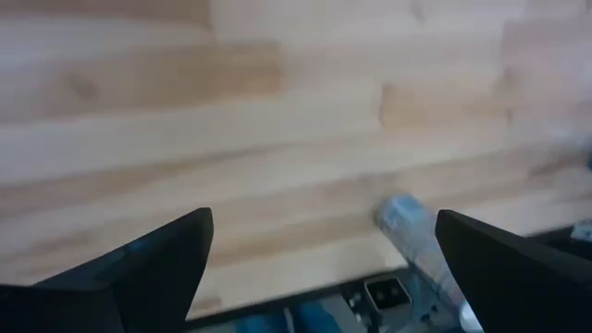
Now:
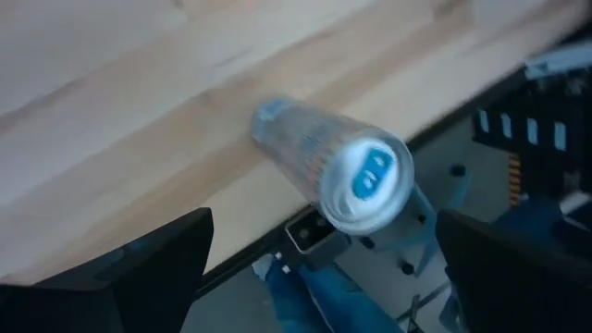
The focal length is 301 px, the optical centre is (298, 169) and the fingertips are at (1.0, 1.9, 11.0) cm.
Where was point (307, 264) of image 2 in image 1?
[373, 321]
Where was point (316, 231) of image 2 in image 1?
[389, 297]
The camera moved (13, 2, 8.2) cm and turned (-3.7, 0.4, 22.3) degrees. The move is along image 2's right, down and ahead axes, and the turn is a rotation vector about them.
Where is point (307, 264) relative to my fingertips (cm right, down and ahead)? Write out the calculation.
In image 1: (373, 321)
Lens distortion: small
Without the rotation = (373, 321) rotated by (3.7, -0.4, -22.3) degrees = (416, 260)
Disparity in x = 416 - 307 = 109 px
Pixels from centre = 416 - 298 = 118 px
Depth = (focal length * move right - pixels from centre * move ahead) / disparity = (301 * 13 - 118 * 8.2) / 109 = (3913 - 967.6) / 109 = 2945.4 / 109 = 27.0 cm
Right of the camera = (x - centre x) * depth / focal length = (307 - 298) * 27.0 / 301 = 0.8 cm
Down from the camera = (y - centre y) * depth / focal length = (264 - 169) * 27.0 / 301 = 8.5 cm
Offset = (right, down, depth) - fingertips = (0.8, 8.5, 27.0) - (1.0, 1.9, 11.0) = (-0.2, 6.6, 16.0) cm
Between the fingers? no
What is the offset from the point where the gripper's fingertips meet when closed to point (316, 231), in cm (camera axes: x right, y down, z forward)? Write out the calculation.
In image 1: (389, 297)
Lens distortion: small
Without the rotation = (389, 297) rotated by (3.7, -0.4, -22.3) degrees = (422, 233)
Disparity in x = 422 - 316 = 106 px
Pixels from centre = 422 - 298 = 124 px
Depth = (focal length * move right - pixels from centre * move ahead) / disparity = (301 * 13 - 124 * 8.2) / 106 = (3913 - 1016.8) / 106 = 2896.2 / 106 = 27.3 cm
Right of the camera = (x - centre x) * depth / focal length = (316 - 298) * 27.3 / 301 = 1.6 cm
Down from the camera = (y - centre y) * depth / focal length = (231 - 169) * 27.3 / 301 = 5.6 cm
Offset = (right, down, depth) - fingertips = (1.6, 5.6, 27.3) - (1.0, 1.9, 11.0) = (0.6, 3.7, 16.3) cm
Between the fingers? no
